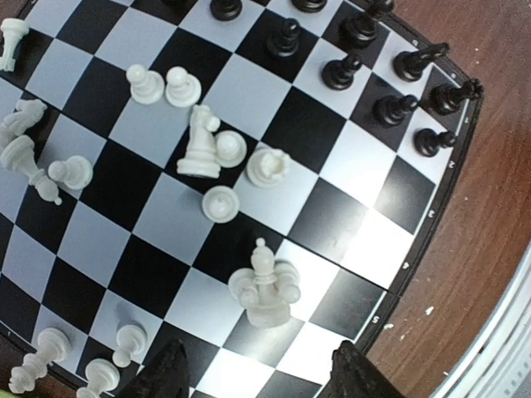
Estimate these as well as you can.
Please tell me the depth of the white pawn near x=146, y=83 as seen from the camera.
111 mm
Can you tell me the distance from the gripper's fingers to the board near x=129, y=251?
76 mm
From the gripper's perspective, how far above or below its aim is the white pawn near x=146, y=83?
86 mm up
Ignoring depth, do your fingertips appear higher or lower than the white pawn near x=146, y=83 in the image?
lower
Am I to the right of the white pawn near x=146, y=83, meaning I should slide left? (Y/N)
Y
